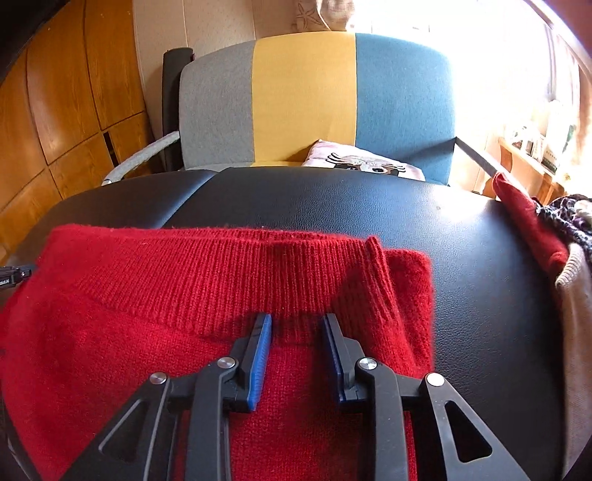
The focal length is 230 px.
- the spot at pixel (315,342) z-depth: 4.7 inches.
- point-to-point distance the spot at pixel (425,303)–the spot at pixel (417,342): 1.1 inches.
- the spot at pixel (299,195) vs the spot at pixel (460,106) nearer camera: The spot at pixel (299,195).
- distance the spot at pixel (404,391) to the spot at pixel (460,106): 36.3 inches.
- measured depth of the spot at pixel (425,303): 5.0 inches.
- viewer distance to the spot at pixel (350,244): 6.2 inches.
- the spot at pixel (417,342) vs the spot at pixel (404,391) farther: The spot at pixel (417,342).
